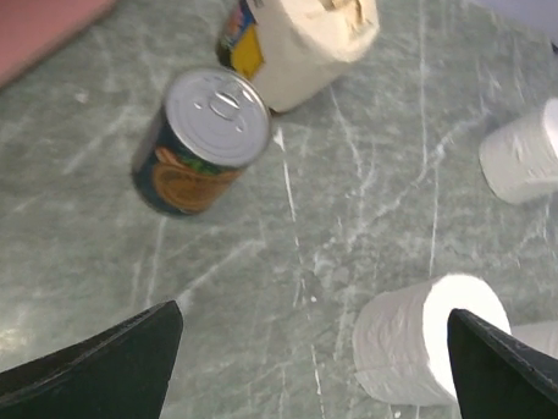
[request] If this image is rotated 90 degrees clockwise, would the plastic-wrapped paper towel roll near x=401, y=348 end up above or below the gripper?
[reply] below
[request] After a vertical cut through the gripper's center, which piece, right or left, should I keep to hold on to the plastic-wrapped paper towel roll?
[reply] right
